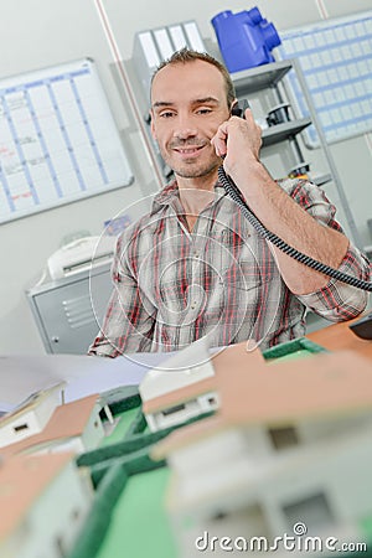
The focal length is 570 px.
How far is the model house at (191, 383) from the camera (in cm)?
63.7
